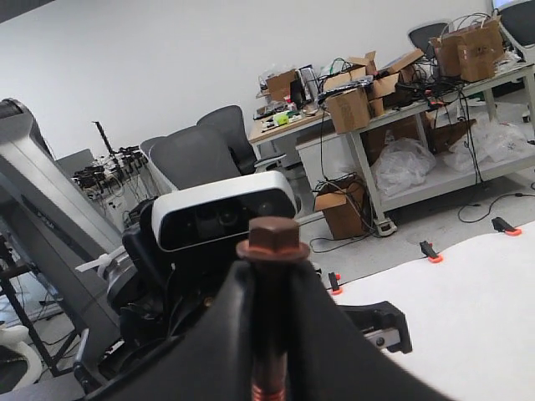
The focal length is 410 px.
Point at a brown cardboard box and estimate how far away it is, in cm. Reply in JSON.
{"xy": [348, 108], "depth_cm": 206.7}
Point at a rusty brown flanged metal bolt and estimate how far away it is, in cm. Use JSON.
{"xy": [273, 248], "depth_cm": 10.5}
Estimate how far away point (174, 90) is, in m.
3.655
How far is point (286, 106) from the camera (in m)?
3.404
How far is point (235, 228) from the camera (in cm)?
18.5
